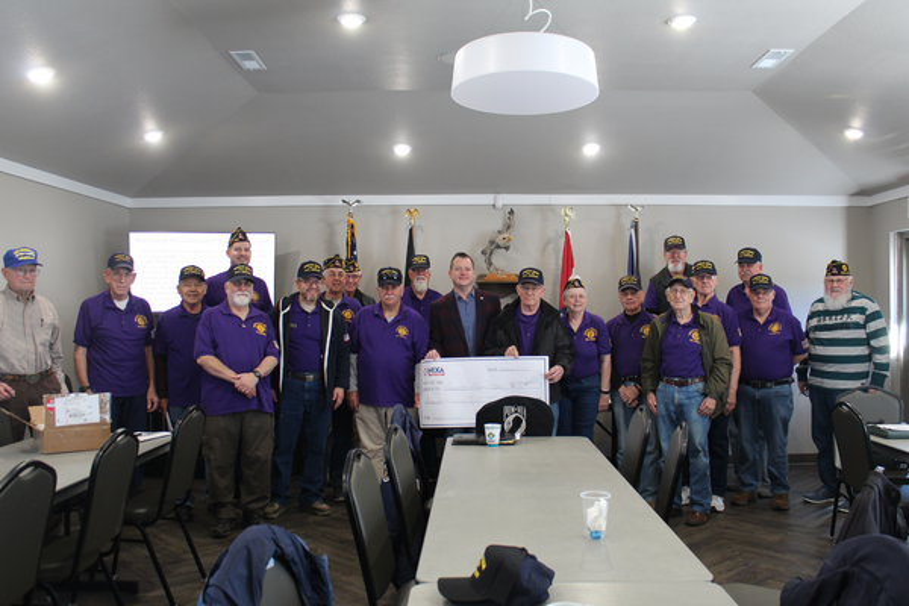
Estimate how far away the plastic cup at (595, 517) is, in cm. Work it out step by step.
Edge pixels: (595, 490), (595, 539)
Physical size ≈ 15.0 cm
Apparent size = 539 − 490 = 49 px
Focal length ≈ 620 px
Distance = focal length × physical size ÷ apparent size = 620 × 15.0 ÷ 49 = 189.8 cm
